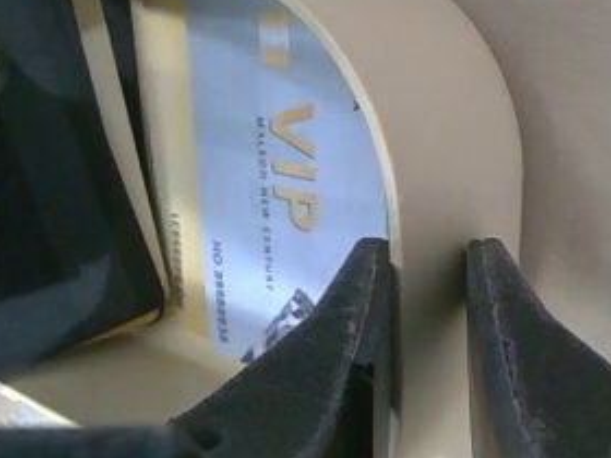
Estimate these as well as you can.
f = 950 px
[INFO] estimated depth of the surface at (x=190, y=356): 22.4 centimetres
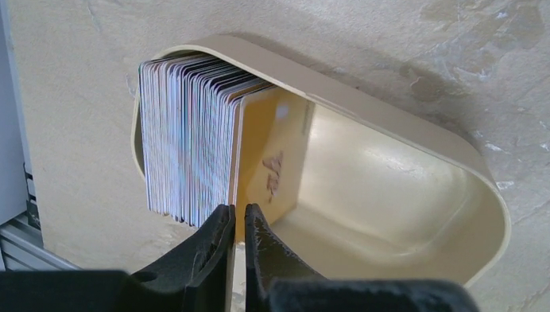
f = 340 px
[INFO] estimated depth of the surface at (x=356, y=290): 3.2 centimetres
